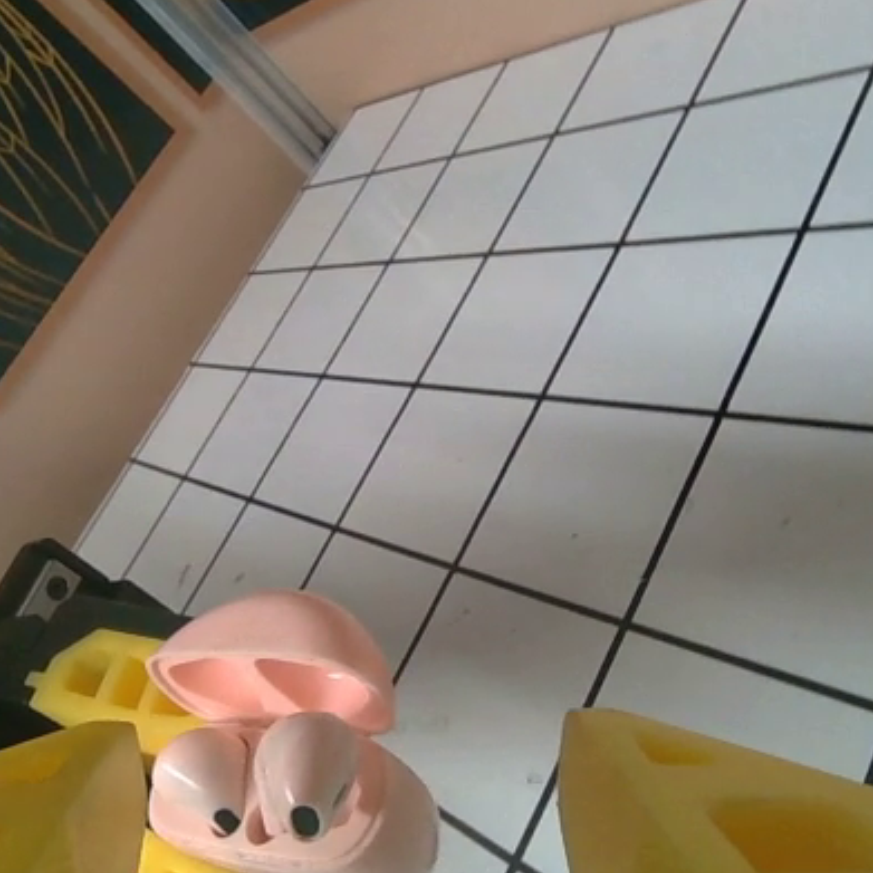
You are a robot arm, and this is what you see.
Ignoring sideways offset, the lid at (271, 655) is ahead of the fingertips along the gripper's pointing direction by 3 cm.
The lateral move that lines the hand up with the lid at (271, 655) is 1 cm left.
